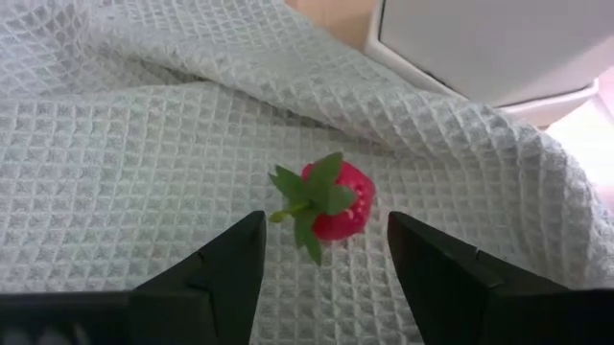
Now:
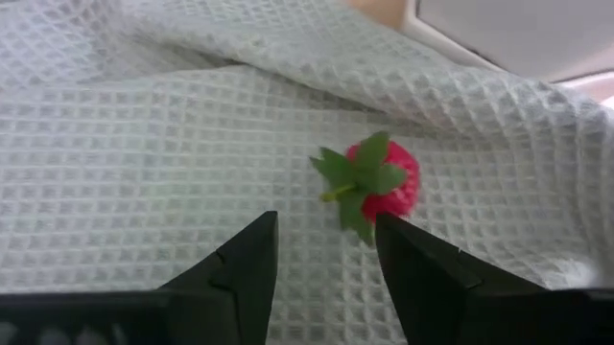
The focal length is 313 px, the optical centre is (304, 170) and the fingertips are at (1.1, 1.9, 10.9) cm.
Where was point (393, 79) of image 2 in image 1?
[348, 100]
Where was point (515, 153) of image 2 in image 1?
[466, 173]
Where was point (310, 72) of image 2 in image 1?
[270, 90]
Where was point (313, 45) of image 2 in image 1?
[273, 65]
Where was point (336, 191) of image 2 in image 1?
[292, 208]
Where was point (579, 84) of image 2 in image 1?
[520, 110]
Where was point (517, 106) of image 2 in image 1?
[463, 129]
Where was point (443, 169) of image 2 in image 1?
[399, 186]
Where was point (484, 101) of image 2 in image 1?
[432, 123]
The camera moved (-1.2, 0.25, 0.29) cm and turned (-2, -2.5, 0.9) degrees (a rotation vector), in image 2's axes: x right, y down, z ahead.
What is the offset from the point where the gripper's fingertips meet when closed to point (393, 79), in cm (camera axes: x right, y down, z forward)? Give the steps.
In image 1: (348, 100)
Lens distortion: small
Corrected for the turn = (348, 100) rotated by (2, 2.5, -0.9) degrees = (361, 87)
Parallax in x = 361 - 393 = -32 px
Pixels from centre = 361 - 304 = 57 px
Depth = (focal length * move right - pixels from centre * move ahead) / parallax = (313 * (-1.2) - 57 * 0.29) / (-32) = (-375.6 - 16.53) / (-32) = -392.13 / (-32) = 12.3 cm
Right of the camera = (x - centre x) * depth / focal length = (393 - 304) * 12.3 / 313 = 3.5 cm
Down from the camera = (y - centre y) * depth / focal length = (79 - 170) * 12.3 / 313 = -3.6 cm
From the fingertips = (right, down, depth) - fingertips = (3.5, -3.6, 12.3) - (1.1, 1.9, 10.9) = (2.4, -5.5, 1.4) cm
Would the fingertips close on that exact spot? no
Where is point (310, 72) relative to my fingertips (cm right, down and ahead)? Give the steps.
In image 1: (270, 90)
Lens distortion: small
Corrected for the turn = (270, 90) rotated by (2, 2.5, -0.9) degrees = (282, 79)
Parallax in x = 282 - 310 = -28 px
Pixels from centre = 282 - 304 = -22 px
Depth = (focal length * move right - pixels from centre * move ahead) / parallax = (313 * (-1.2) - (-22) * 0.29) / (-28) = (-375.6 - (-6.38)) / (-28) = -369.22 / (-28) = 13.2 cm
Right of the camera = (x - centre x) * depth / focal length = (310 - 304) * 13.2 / 313 = 0.3 cm
Down from the camera = (y - centre y) * depth / focal length = (72 - 170) * 13.2 / 313 = -4.1 cm
From the fingertips = (right, down, depth) - fingertips = (0.3, -4.1, 13.2) - (1.1, 1.9, 10.9) = (-0.8, -6.0, 2.3) cm
Would the fingertips close on that exact spot? no
